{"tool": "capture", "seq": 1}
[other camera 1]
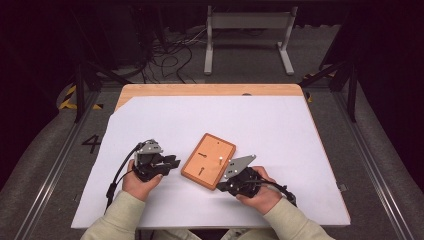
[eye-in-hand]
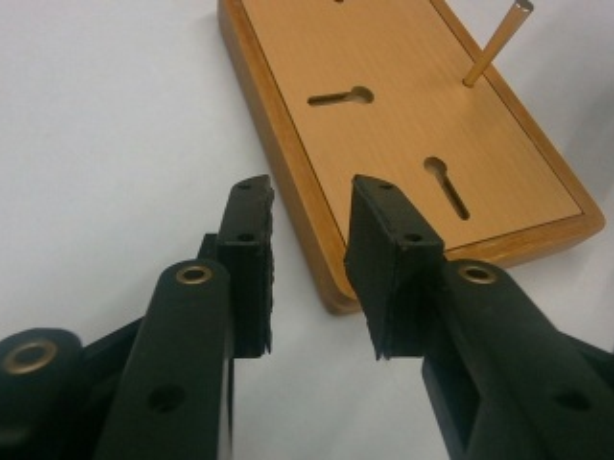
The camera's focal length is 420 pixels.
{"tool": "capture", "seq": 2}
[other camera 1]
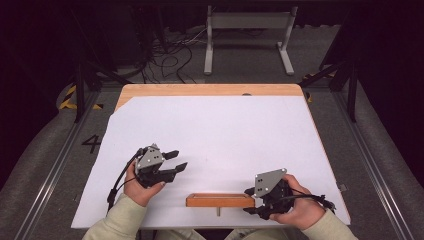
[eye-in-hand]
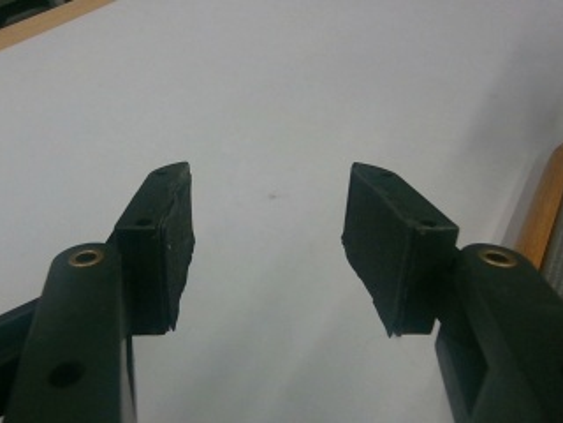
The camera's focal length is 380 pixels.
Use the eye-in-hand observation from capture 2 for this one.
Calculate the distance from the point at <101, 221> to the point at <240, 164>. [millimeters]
89 millimetres
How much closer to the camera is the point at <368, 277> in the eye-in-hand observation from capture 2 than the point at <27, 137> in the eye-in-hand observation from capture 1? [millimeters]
64 millimetres
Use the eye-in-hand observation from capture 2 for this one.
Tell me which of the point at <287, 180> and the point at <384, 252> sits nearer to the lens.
the point at <384, 252>
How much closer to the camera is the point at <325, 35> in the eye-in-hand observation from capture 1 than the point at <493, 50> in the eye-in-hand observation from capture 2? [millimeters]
159 millimetres
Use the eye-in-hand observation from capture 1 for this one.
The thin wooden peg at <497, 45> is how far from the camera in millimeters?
190 millimetres
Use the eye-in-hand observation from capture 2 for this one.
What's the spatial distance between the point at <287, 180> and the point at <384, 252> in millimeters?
145 millimetres
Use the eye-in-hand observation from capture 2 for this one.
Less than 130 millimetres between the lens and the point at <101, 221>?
no
